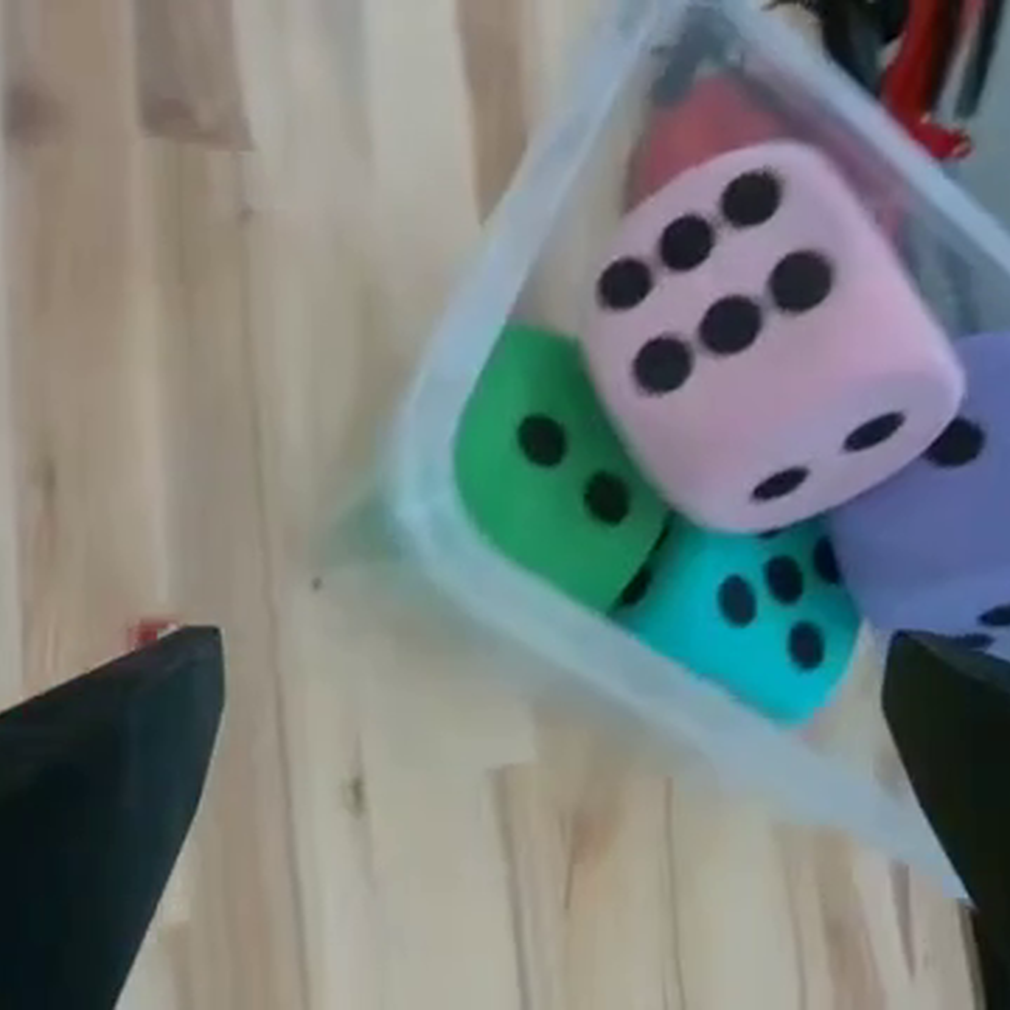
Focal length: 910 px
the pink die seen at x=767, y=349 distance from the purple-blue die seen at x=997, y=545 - 0.091 m.
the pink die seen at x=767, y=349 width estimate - 0.078 m.
